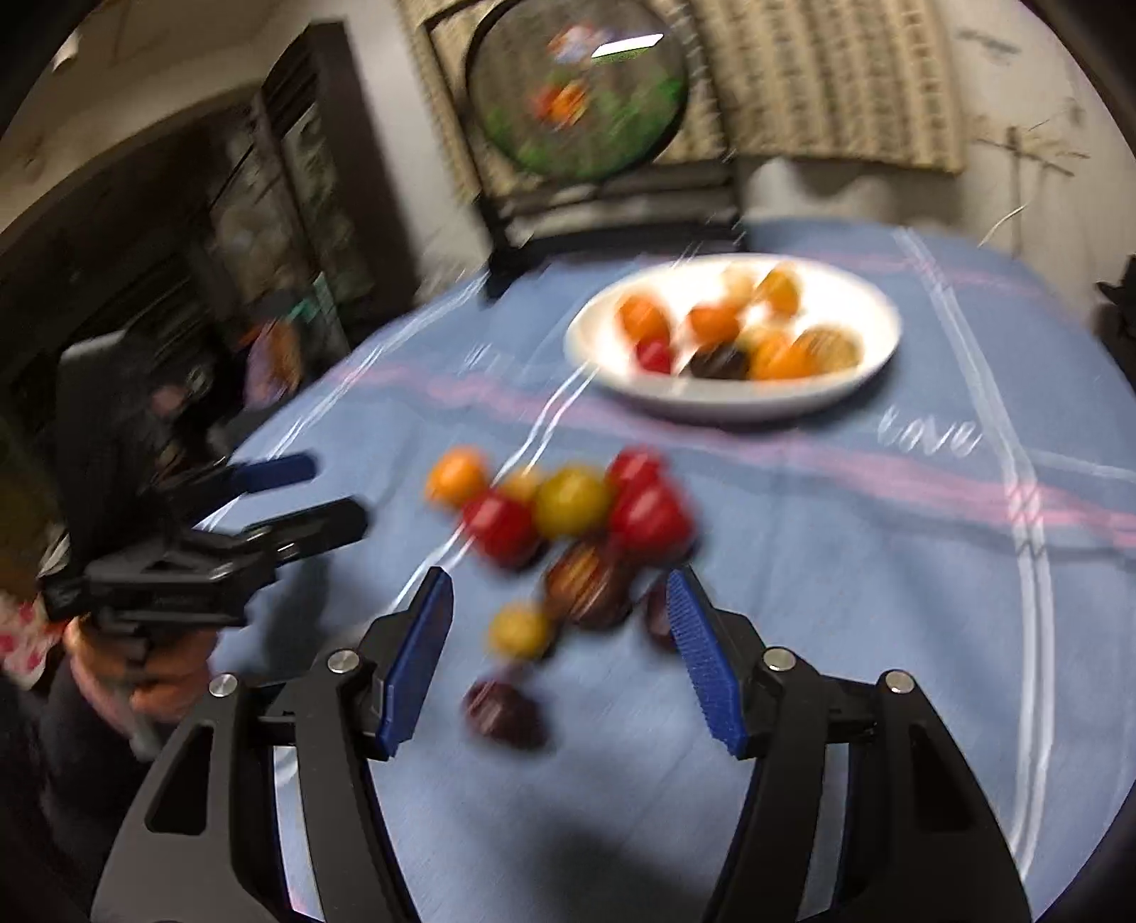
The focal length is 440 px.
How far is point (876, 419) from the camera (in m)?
0.212
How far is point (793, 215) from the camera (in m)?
0.858
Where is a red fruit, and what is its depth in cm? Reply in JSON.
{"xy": [498, 524], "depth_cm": 19.7}
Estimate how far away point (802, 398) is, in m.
0.204
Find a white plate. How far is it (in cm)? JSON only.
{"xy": [834, 296], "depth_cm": 29.9}
